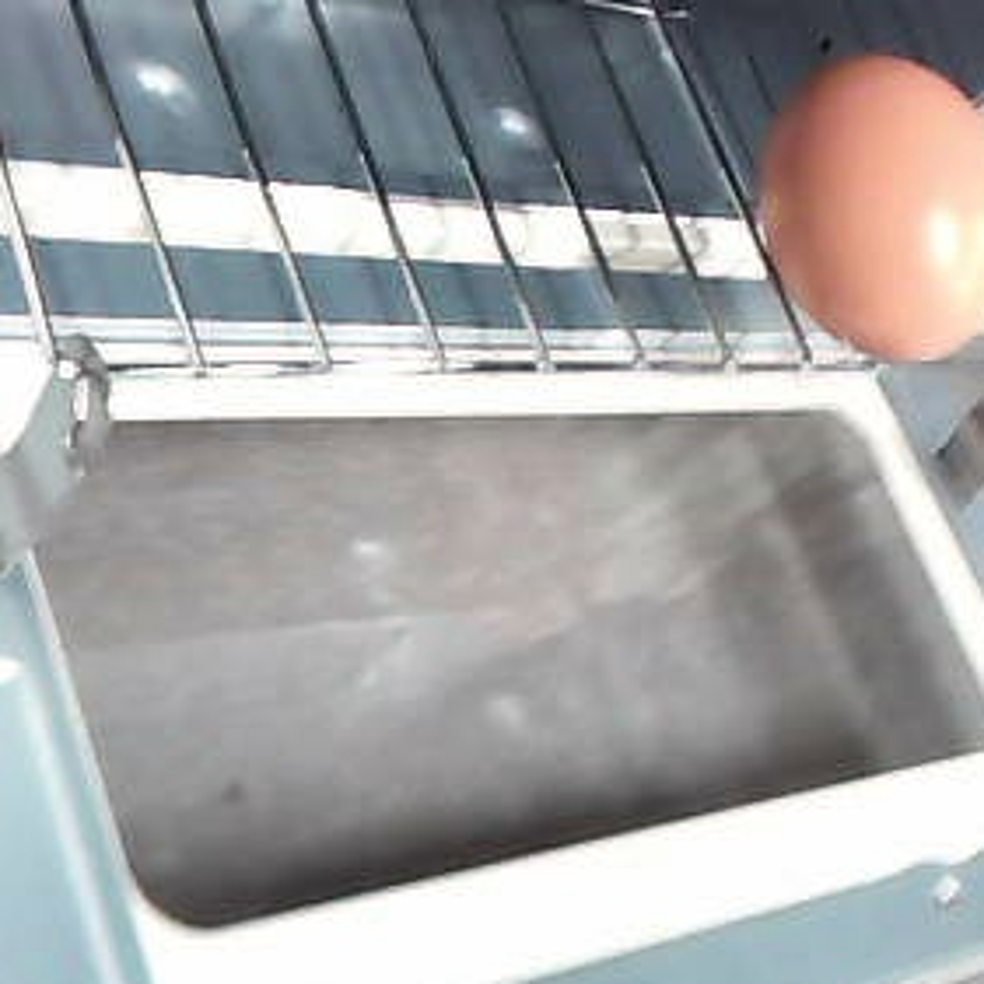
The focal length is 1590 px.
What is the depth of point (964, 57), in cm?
38.0
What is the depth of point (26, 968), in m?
0.225
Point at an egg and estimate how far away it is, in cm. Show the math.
Position in the image: (887, 197)
Endpoints: (887, 57), (887, 358)
Apparent size = 358 - 57 = 301 px
Real size ≈ 6.2 cm
Depth = focal length * real size / apparent size = 1590 * 6.2 / 301 = 32.8 cm
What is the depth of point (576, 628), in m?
0.366
